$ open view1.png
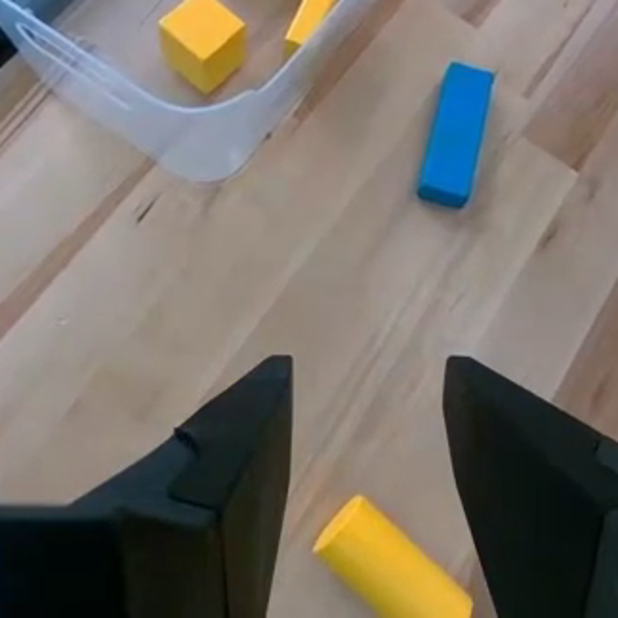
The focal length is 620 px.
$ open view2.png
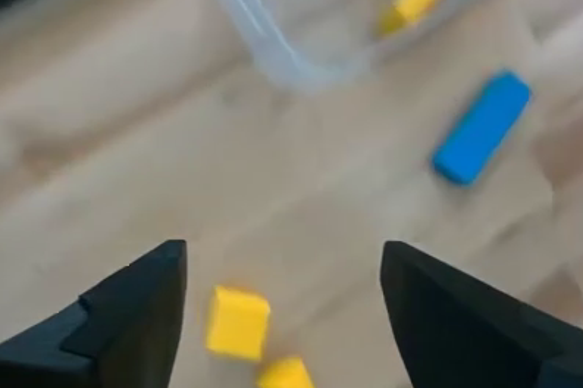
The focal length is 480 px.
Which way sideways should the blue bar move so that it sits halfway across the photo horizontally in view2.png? left
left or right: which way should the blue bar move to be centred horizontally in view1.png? left
